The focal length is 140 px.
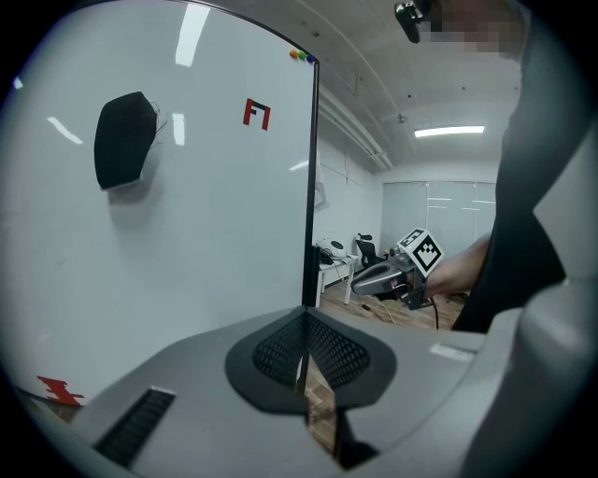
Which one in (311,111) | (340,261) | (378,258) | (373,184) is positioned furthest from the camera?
(373,184)

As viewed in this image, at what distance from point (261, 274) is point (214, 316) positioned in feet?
0.35

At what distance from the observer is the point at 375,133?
8.285 ft

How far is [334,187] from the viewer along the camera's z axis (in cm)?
240.7

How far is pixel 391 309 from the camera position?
72.04 inches

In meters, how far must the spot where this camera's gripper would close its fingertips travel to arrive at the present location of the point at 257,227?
0.16

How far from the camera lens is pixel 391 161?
3.04 meters

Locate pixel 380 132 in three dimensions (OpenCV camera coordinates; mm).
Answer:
(1733, -2310, 2388)

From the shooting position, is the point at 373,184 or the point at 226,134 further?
the point at 373,184

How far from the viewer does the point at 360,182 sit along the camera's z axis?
296.5 centimetres

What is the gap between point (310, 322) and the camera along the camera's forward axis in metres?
0.10

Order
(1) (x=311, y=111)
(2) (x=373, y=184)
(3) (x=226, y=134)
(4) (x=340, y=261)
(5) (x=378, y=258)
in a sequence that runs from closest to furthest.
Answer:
1. (3) (x=226, y=134)
2. (1) (x=311, y=111)
3. (4) (x=340, y=261)
4. (5) (x=378, y=258)
5. (2) (x=373, y=184)

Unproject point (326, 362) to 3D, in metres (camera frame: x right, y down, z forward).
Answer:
(0.017, 0.084, 0.076)

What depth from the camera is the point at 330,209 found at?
2.39 m

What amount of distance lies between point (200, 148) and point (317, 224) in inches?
82.52

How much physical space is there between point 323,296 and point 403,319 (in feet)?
4.18

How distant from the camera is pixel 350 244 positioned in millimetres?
2932

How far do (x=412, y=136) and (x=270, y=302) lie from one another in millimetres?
3661

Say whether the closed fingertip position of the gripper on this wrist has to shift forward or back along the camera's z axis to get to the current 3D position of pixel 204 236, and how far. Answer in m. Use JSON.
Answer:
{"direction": "forward", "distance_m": 0.068}

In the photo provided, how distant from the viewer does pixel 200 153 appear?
0.16 meters

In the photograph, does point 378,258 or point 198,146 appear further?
point 378,258

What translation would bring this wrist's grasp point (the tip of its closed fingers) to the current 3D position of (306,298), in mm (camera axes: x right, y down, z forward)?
(5, 95, 221)

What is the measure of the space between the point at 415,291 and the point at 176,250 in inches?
16.15

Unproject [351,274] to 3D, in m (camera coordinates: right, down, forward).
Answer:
(0.745, 0.540, 1.959)

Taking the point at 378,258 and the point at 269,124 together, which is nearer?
the point at 269,124

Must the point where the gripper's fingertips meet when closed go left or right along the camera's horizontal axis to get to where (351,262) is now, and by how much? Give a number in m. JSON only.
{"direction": "right", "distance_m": 0.674}

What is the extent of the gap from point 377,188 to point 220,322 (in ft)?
13.69
